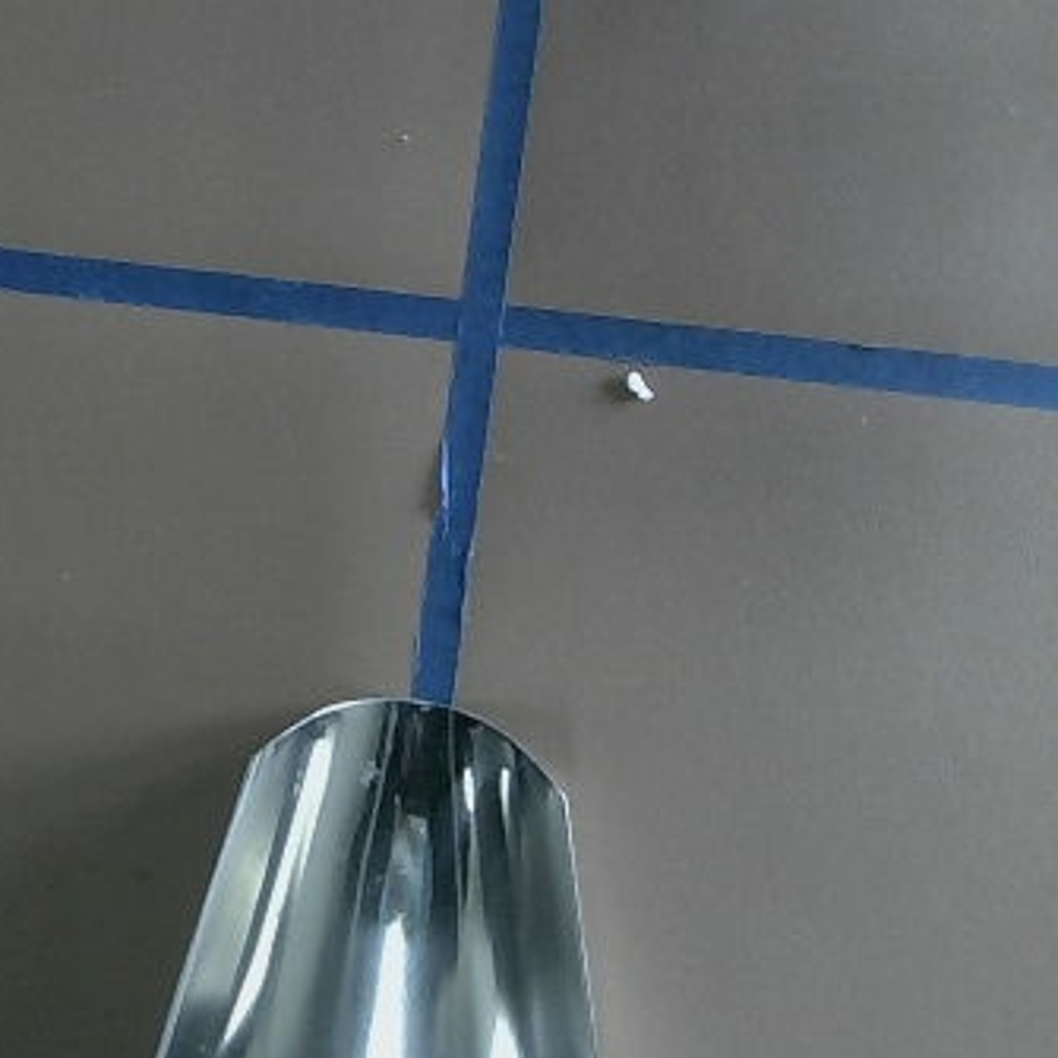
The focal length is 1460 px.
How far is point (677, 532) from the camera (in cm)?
33.8
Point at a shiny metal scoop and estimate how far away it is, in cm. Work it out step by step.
Pixel: (393, 860)
Edges: (184, 969), (582, 969)
Apparent size = 582 - 184 = 398 px
Physical size ≈ 8.8 cm
Depth = focal length × physical size / apparent size = 1460 × 8.8 / 398 = 32.3 cm
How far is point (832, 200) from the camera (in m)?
0.337
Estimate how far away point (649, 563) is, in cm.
33.8
